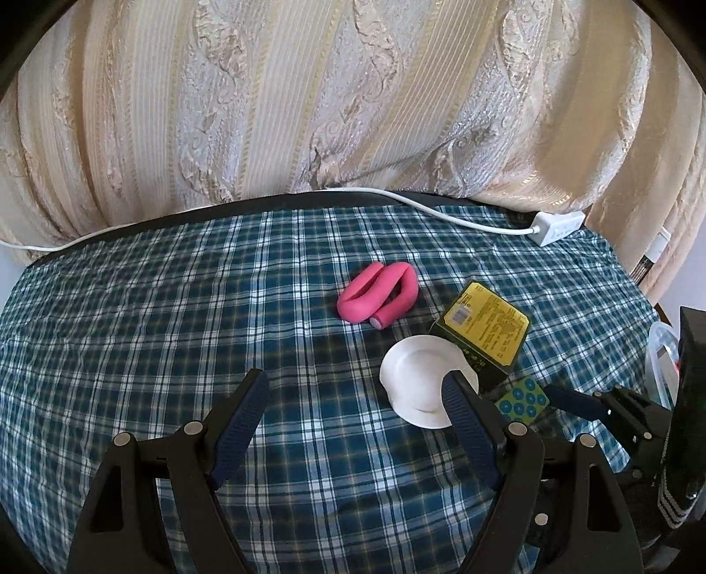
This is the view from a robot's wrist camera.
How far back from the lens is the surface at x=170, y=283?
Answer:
That's 22.3 centimeters.
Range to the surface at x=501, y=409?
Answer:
That's 15.2 centimeters.
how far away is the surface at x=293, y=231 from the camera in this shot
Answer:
Roughly 28.6 centimeters.
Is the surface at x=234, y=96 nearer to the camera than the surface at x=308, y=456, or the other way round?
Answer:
The nearer one is the surface at x=308, y=456.
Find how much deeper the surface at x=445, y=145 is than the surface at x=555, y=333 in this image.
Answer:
The surface at x=445, y=145 is 5.1 centimeters farther back.
